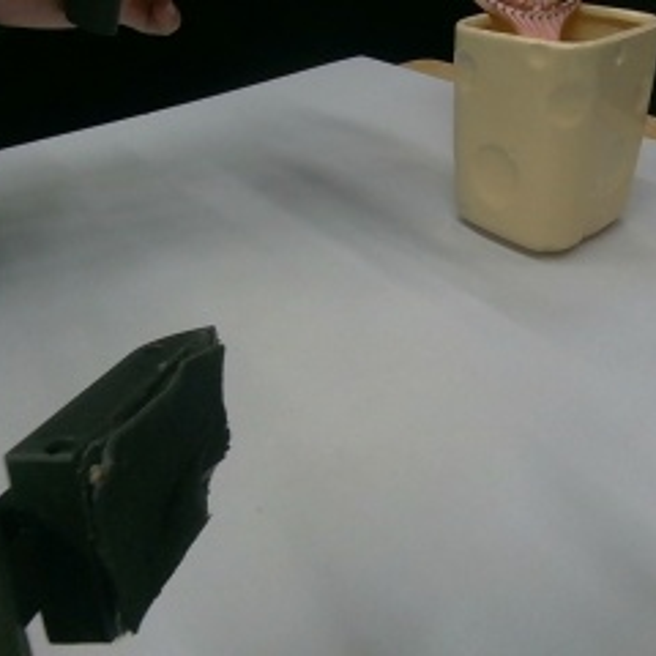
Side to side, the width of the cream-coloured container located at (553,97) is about 97 millimetres.
